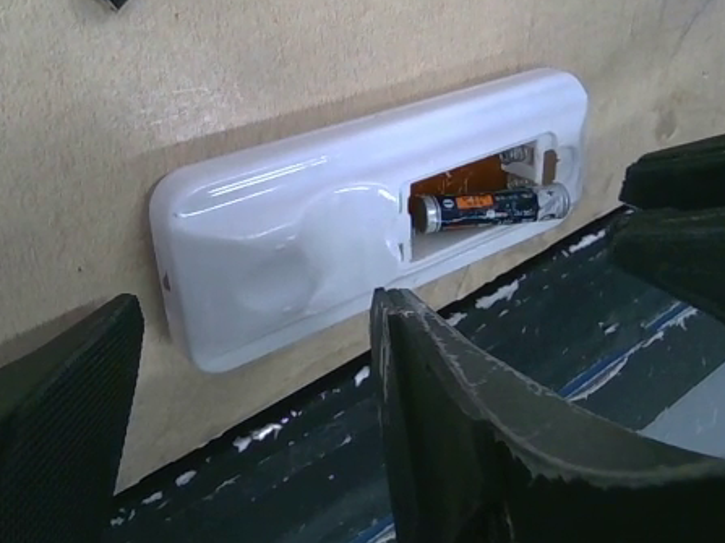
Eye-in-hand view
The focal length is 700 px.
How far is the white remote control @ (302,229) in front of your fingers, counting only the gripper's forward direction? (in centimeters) 1.5 cm
